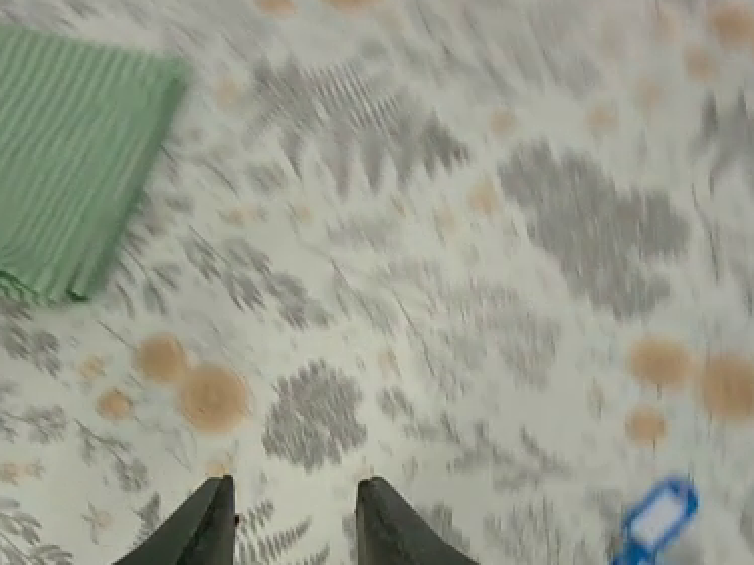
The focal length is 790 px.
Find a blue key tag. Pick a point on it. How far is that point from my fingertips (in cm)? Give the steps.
Where the fingertips would meet: pixel (296, 491), depth ≈ 14.9 cm
Blue key tag: pixel (662, 515), depth ≈ 40.7 cm
Ahead = object depth − fingertip depth = 40.7 − 14.9 = 25.8 cm
Right of the fingertips ≈ 18.9 cm
Down from the fingertips ≈ 4.5 cm
Distance = √(ahead² + right² + down²) = √(25.8² + 18.9² + 4.5²) = 32.3 cm
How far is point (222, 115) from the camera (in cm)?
51.3
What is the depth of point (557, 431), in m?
0.429
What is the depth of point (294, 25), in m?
0.534
